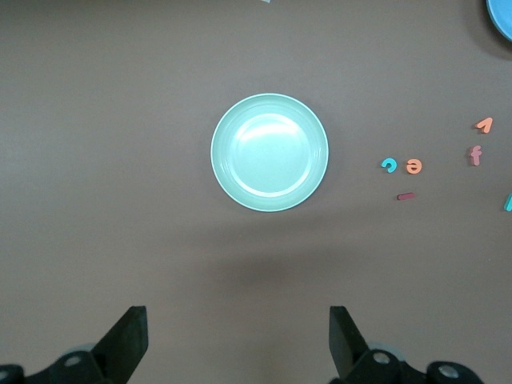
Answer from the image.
depth from camera for the green plate seen at (x=269, y=142)
Answer: ~21 inches
Give the two-axis move, ignoring depth, that centers the gripper on the green plate seen at (x=269, y=142).
Answer: 1 inch right, then 5 inches up
